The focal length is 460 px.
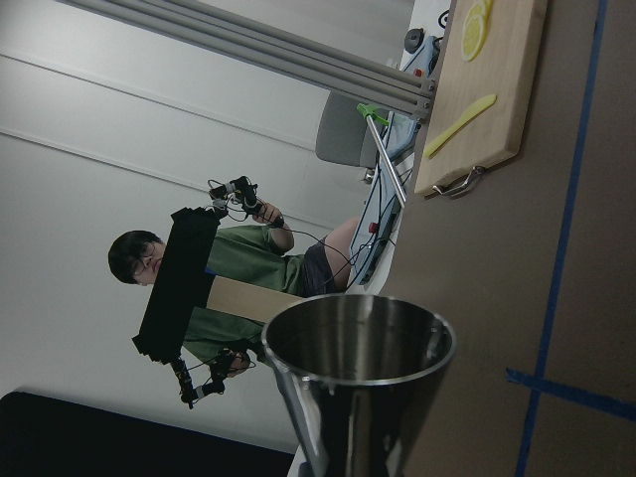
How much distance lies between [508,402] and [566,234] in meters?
0.144

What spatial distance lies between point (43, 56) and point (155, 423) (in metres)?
2.076

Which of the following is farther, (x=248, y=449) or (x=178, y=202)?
(x=178, y=202)

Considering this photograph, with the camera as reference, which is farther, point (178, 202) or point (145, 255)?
point (178, 202)

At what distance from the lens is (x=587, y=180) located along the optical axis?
0.356 meters

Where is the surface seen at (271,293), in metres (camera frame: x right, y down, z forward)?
(-0.133, 0.150, 1.316)

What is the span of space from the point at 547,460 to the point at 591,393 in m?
0.060

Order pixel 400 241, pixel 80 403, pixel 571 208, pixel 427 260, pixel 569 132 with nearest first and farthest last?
pixel 571 208 < pixel 569 132 < pixel 427 260 < pixel 400 241 < pixel 80 403

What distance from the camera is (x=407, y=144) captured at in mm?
1141

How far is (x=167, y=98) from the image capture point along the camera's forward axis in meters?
2.639

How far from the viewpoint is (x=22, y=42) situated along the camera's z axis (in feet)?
8.290

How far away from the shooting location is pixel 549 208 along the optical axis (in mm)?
392

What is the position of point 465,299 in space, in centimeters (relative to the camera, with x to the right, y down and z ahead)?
(15.5, 6.2, 48.7)

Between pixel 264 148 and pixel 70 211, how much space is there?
111.3cm

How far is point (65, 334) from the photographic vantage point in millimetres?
2393

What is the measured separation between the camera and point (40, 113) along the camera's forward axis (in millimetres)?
2502

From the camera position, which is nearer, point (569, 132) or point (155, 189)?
point (569, 132)

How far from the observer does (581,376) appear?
0.309m

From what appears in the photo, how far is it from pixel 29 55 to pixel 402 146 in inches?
94.14

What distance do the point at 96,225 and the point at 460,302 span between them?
2.410 m

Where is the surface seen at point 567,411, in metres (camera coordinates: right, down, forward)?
(0.169, 0.116, 0.312)

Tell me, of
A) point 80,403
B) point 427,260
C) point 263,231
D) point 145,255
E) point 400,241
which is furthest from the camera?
point 80,403

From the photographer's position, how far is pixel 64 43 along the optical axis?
2.568 meters
